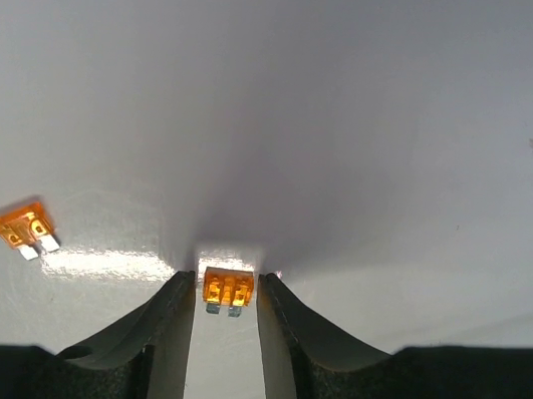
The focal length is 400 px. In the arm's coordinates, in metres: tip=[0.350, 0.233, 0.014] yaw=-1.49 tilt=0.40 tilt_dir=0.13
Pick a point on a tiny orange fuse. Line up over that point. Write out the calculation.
Tiny orange fuse: at (25, 228)
Where the gripper would land: (217, 280)
Gap right in the picture ≈ -0.066 m
Gap up in the picture ≈ 0.022 m
Picture right, in the arm's axes = (cos(yaw), sin(yaw)) = (cos(-1.49), sin(-1.49)) = (0.081, -0.997)
Picture up, in the arm's axes = (-sin(yaw), cos(yaw)) = (0.997, 0.081)
Move = gap right · picture right + gap up · picture up = -0.066 · (0.081, -0.997) + 0.022 · (0.997, 0.081) = (0.017, 0.068) m
New position = tip + move = (0.350, 0.233) + (0.017, 0.068) = (0.367, 0.301) m
Distance to move = √(0.017² + 0.068²) = 0.070 m
Lined up to begin with (within 0.02 m)? 0.070 ≥ 0.02, so no
